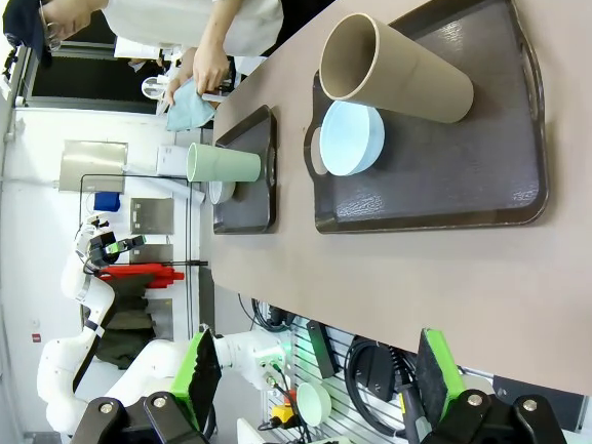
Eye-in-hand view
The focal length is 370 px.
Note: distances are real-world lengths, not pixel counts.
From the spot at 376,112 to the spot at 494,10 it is 20 cm.
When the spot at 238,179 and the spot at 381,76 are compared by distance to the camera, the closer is the spot at 381,76.
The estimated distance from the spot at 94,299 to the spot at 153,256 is 340 cm.
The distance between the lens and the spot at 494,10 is 33 cm.
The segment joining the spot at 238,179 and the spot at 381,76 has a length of 59 cm.
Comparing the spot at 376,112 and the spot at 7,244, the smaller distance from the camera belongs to the spot at 376,112.
